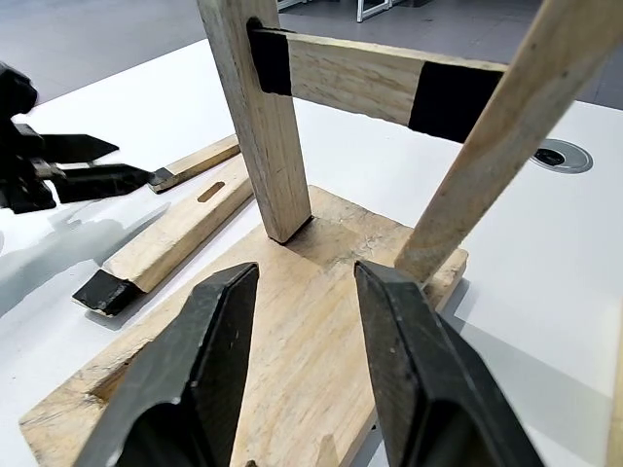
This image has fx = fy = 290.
Query: For this image, determine the depth of the spot at pixel (431, 282). (Unit: inches) No need to be exact.
Result: 7 in
Query: The spot at pixel (589, 203) — depth, in inches? No need to be exact.
Result: 10 in
Query: How much distance lies between the spot at pixel (589, 203) and the spot at pixel (113, 205), point to point, in inches? No need to be exact.
Result: 18 in
Query: Give me the depth of the spot at pixel (113, 205). (Unit: inches) No need to be exact.
Result: 12 in
Query: Now determine: the spot at pixel (483, 300) or the spot at pixel (276, 409), which is farther from the camera?
Result: The spot at pixel (483, 300)
Query: For this image, determine the depth of the spot at pixel (315, 201). (Unit: inches) No need to be exact.
Result: 10 in
